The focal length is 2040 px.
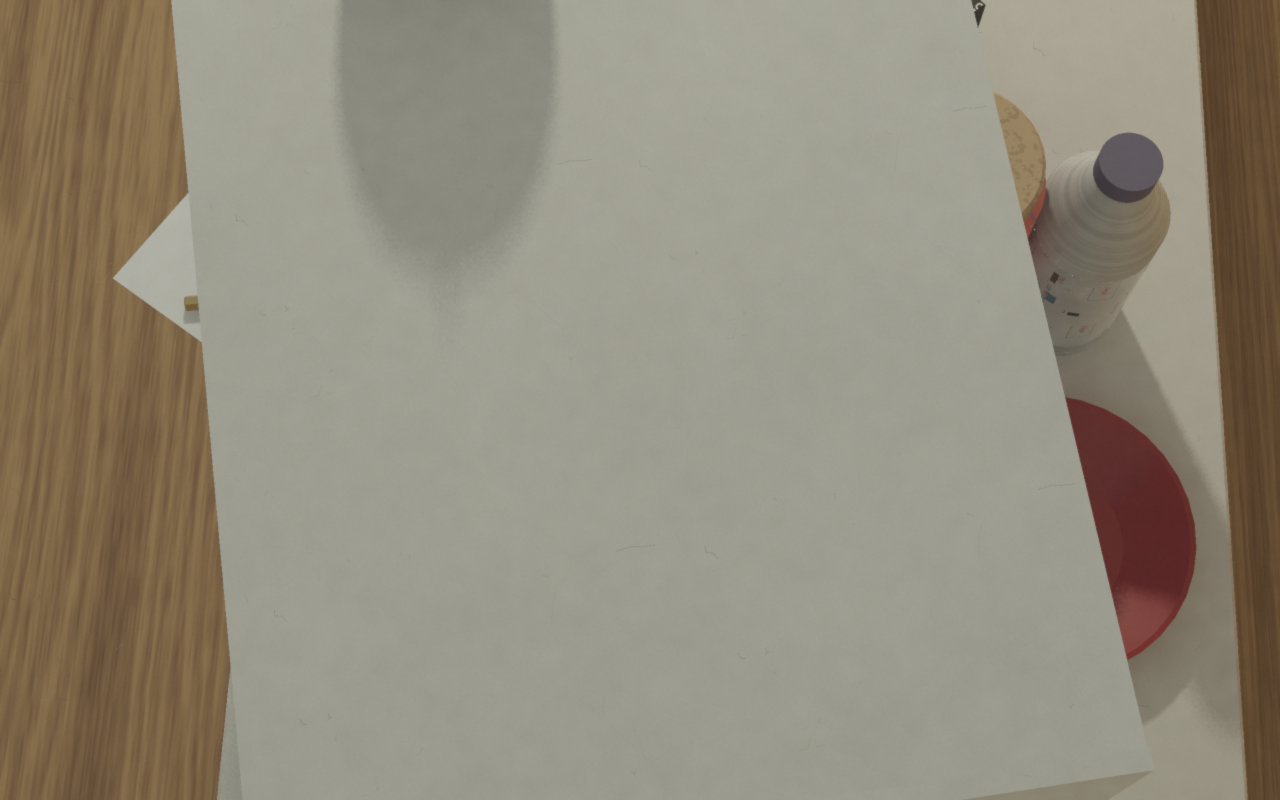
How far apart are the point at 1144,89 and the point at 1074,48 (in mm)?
46

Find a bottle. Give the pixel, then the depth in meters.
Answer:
[1097, 236], 0.974 meters

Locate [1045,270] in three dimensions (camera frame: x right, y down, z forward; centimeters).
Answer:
(20.2, -6.5, 101.7)

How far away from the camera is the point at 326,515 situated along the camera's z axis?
622 millimetres

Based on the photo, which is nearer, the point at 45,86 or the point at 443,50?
the point at 443,50

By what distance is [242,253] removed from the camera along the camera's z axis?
2.133 feet

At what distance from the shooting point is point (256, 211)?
0.655m

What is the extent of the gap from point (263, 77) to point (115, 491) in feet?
3.626

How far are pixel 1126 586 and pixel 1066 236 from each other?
19.2 cm

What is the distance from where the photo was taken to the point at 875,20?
2.234 ft

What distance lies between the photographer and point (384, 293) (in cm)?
64.6

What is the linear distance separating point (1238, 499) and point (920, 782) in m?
1.078

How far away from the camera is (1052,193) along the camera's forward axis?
0.989 m

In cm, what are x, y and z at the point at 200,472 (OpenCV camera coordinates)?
(-37.1, 6.1, 172.0)

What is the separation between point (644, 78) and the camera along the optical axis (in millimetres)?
673

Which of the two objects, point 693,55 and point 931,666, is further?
point 693,55

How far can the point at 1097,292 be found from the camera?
101.3 centimetres

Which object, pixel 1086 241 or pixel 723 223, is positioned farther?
pixel 1086 241
